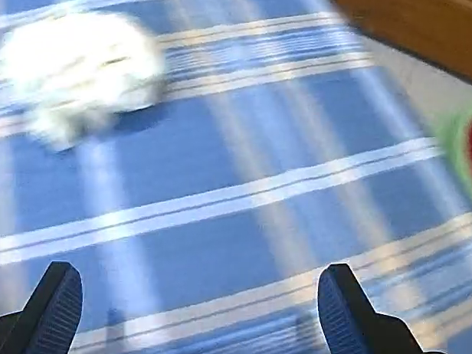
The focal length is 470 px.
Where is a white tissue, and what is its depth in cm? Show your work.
Location: (76, 69)
Edges: (17, 100), (150, 33)
Span in the image = √((150 - 17)² + (100 - 33)²) = 149 px
Real span ≈ 6.6 cm
Distance = focal length × real span / span in the image = 470 × 6.6 / 149 = 20.8 cm
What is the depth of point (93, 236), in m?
0.189
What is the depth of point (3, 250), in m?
0.182
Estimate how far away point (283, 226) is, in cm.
19.7
